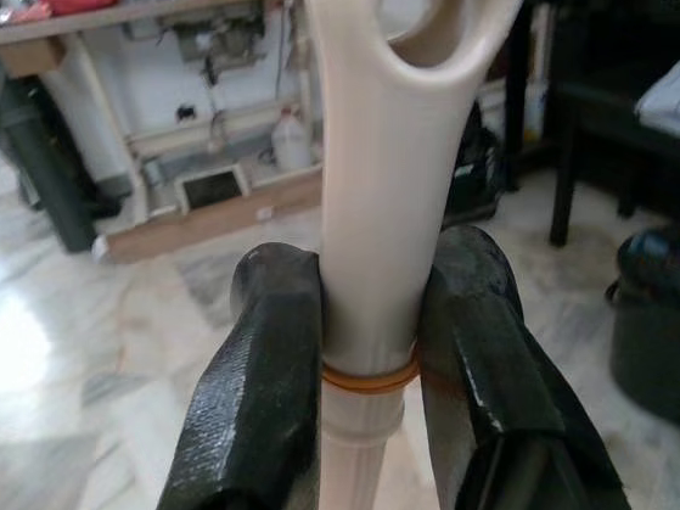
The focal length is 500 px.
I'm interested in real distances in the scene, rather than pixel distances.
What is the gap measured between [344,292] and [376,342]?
13 mm

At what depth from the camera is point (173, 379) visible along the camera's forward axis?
3.683 feet

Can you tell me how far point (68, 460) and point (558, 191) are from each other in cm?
124.8

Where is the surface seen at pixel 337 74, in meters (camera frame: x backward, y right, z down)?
(-0.065, 0.000, -0.024)

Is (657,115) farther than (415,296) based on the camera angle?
Yes

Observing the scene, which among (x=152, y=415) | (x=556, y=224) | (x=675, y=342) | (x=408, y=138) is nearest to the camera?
(x=408, y=138)

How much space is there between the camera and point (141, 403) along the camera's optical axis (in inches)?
42.43

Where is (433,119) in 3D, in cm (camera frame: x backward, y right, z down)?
(-6.8, 1.3, -1.9)

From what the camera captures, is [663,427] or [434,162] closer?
[434,162]

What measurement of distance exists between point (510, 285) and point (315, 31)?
0.188 feet

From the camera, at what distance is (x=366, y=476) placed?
0.126m

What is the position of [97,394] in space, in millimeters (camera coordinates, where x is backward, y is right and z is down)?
(-1114, -544, 314)

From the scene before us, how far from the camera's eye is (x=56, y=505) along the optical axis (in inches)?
35.79

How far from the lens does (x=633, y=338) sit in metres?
0.868

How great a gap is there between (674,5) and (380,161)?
113.2cm

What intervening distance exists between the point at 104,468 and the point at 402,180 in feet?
3.566

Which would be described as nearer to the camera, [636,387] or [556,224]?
[636,387]

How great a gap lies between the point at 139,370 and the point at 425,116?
48.28 inches

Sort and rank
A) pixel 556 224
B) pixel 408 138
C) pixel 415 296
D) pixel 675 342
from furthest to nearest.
1. pixel 556 224
2. pixel 675 342
3. pixel 415 296
4. pixel 408 138

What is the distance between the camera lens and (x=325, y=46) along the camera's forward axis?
2.49 inches

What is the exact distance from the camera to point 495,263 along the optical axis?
0.323 feet

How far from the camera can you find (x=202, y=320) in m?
1.276

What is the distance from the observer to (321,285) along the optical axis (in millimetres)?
89
